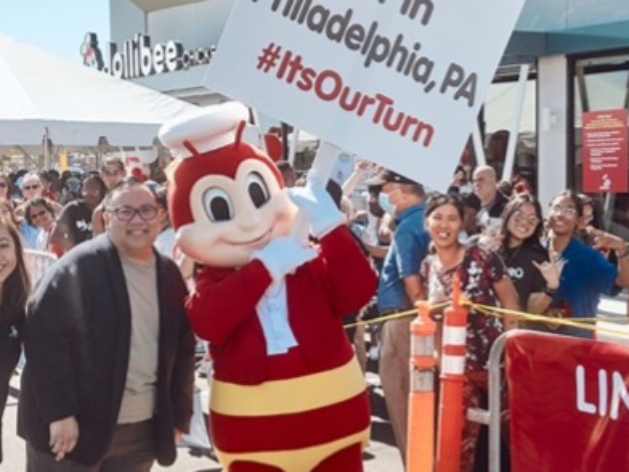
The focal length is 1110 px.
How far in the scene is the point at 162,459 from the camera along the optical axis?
4120 millimetres

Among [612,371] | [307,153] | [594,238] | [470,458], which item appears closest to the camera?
[612,371]

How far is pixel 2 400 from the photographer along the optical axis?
4.09m

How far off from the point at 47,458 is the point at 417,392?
1.54 m

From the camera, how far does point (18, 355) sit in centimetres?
405

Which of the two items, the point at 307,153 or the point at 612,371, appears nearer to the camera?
the point at 612,371

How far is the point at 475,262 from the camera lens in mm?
5437

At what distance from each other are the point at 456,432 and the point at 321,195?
1355mm

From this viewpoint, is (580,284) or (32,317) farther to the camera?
(580,284)

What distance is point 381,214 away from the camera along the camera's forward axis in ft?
36.3

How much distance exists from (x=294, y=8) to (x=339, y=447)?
1614 millimetres

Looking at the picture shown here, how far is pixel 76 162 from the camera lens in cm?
3197

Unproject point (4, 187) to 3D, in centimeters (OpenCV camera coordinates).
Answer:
(-378, -60, 1354)

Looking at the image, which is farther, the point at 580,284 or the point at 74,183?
the point at 74,183

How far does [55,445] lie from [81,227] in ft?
22.0

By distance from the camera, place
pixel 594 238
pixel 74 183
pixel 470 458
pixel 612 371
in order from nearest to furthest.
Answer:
pixel 612 371 < pixel 470 458 < pixel 594 238 < pixel 74 183

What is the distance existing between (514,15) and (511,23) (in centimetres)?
4

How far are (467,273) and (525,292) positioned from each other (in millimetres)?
431

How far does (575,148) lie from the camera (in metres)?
15.1

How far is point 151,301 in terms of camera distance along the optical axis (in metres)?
4.08

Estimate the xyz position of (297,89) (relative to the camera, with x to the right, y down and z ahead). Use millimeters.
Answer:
(-62, -538, 4080)

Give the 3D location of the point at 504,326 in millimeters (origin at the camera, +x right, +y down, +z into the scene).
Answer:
(908, 433, 5305)

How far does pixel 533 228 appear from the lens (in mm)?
5771
